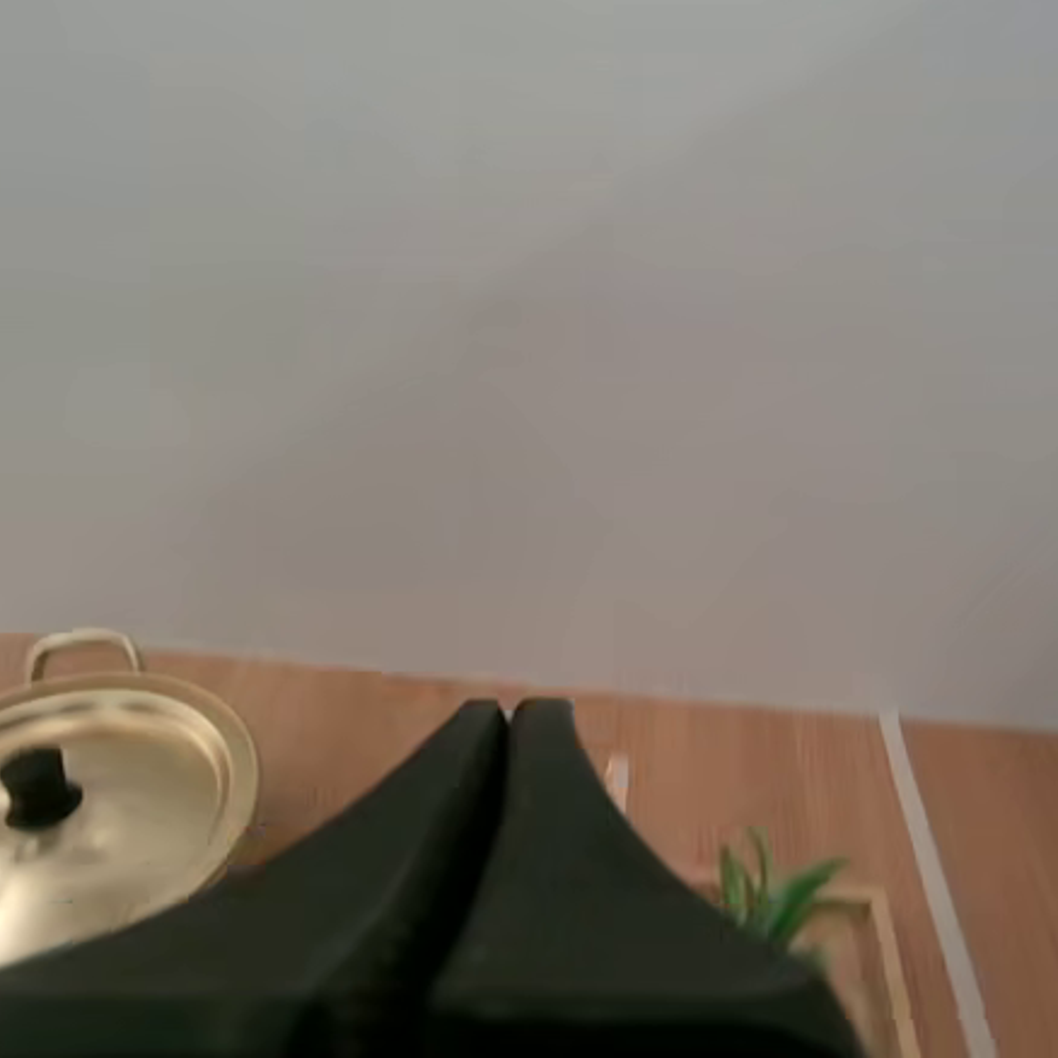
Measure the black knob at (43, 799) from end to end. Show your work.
True size: about 2.9 cm
Opposite edges: (34, 750), (48, 826)
Size in the image = sqrt((48 - 34)^2 + (826 - 750)^2) = 77 px
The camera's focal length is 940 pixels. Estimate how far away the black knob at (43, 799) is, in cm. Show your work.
Depth = focal length * true size / size in the image = 940 * 2.9 / 77 = 35.4 cm
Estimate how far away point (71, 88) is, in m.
0.427
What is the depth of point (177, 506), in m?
0.558
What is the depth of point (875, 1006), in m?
0.370
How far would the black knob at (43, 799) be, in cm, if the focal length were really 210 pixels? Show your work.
Depth = focal length * true size / size in the image = 210 * 2.9 / 77 = 7.9 cm
